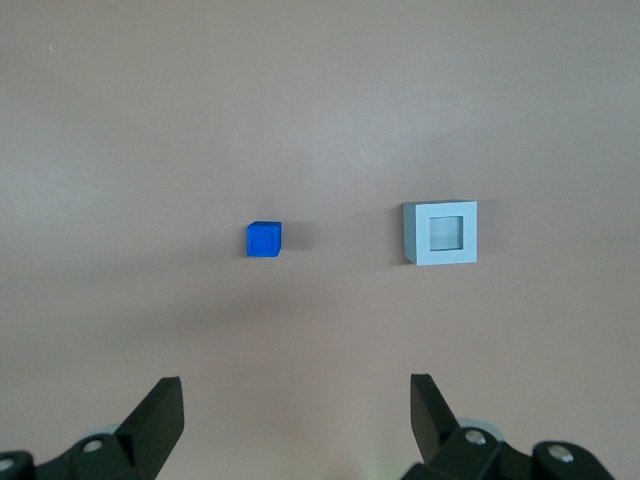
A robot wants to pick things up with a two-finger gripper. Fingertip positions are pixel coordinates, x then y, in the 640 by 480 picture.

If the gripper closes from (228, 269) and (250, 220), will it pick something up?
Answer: No

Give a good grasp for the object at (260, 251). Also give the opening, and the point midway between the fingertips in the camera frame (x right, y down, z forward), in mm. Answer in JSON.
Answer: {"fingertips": [[243, 239], [286, 239]], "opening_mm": 65, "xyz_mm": [-91, -2, 589]}

